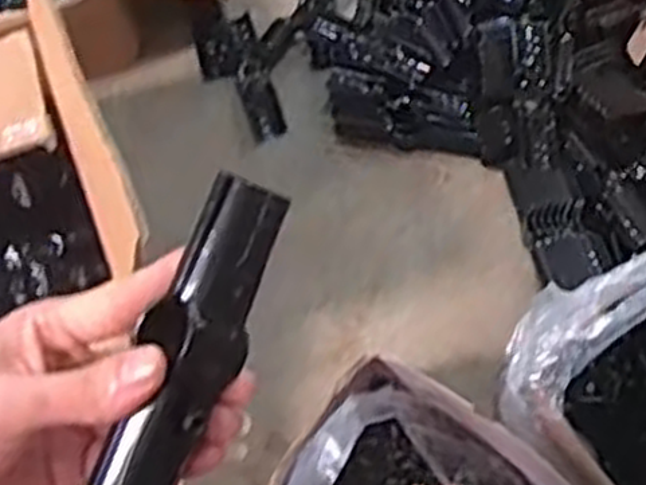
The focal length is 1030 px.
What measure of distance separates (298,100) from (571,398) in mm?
368

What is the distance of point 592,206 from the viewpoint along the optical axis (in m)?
0.877

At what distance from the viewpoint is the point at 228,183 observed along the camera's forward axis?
387 mm

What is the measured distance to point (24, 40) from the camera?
2.735 ft

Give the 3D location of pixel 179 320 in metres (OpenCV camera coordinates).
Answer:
(-0.053, 0.028, 0.384)

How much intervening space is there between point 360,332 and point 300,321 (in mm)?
53

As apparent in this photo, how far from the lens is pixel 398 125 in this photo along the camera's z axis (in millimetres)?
934

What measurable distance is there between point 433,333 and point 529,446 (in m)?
0.154

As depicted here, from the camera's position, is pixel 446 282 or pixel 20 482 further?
pixel 446 282

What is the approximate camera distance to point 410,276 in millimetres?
914

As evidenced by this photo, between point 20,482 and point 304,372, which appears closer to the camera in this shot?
point 20,482

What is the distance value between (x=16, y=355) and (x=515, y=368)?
0.470 meters

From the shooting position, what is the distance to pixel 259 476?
845 millimetres

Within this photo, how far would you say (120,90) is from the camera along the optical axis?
98.3 cm

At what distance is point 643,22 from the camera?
2.923 ft

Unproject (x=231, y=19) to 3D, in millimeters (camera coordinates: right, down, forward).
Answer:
(-88, -216, 988)

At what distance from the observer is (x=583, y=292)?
2.579 ft

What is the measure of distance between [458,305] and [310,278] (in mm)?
131

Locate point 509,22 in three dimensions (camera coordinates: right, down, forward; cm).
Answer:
(17.0, -20.0, 92.0)

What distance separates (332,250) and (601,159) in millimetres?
248
